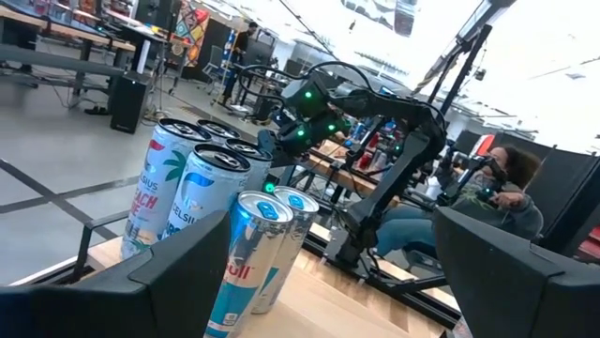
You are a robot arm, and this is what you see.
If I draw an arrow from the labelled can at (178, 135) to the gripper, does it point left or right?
right
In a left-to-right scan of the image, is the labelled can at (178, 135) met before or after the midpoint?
before
